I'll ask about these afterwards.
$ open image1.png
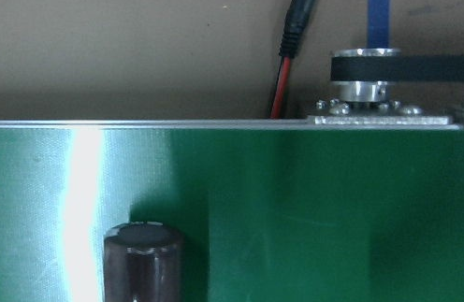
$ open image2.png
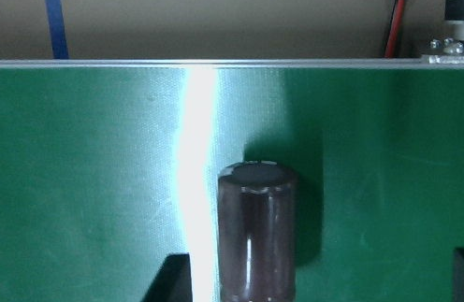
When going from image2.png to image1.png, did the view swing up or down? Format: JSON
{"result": "up"}

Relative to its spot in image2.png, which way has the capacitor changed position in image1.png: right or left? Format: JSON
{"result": "left"}

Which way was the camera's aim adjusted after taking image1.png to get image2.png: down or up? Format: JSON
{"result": "down"}

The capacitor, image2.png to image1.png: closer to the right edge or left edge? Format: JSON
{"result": "left edge"}

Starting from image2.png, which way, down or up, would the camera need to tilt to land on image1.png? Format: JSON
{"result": "up"}

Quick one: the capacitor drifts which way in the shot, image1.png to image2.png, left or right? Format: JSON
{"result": "right"}

